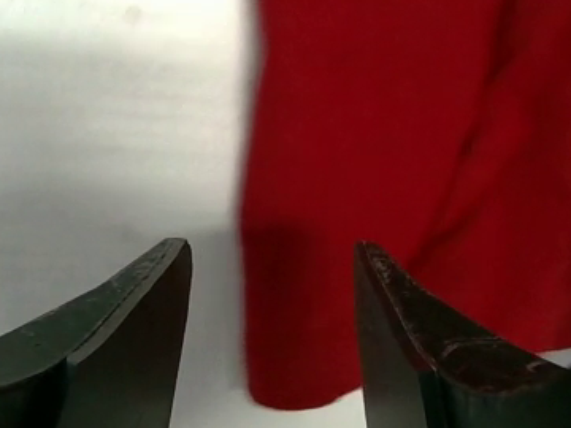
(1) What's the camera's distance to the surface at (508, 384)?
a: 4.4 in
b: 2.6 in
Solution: b
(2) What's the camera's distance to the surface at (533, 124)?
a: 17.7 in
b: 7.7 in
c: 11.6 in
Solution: b
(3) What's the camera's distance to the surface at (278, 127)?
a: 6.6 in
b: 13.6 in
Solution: a
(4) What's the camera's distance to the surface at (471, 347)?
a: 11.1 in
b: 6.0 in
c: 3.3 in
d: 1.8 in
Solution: c
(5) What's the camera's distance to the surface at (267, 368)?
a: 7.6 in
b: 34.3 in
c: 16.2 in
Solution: a
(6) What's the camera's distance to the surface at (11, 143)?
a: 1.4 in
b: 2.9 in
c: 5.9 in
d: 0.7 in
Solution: c
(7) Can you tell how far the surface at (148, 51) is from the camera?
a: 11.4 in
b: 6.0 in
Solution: b
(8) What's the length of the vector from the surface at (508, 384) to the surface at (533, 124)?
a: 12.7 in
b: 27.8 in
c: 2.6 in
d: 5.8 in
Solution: d
